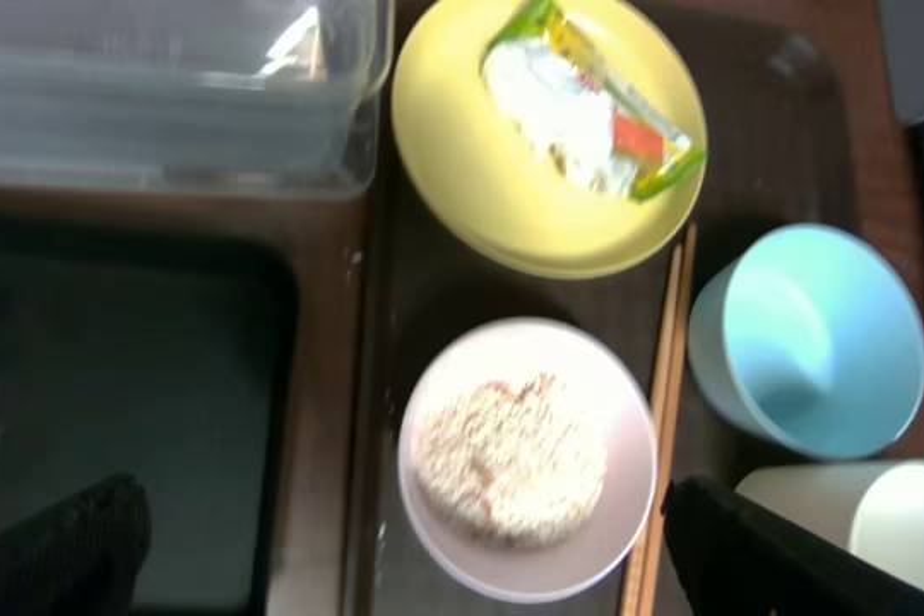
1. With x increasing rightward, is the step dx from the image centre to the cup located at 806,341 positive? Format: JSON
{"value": "yes"}
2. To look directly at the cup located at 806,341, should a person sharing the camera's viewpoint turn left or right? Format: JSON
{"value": "right"}
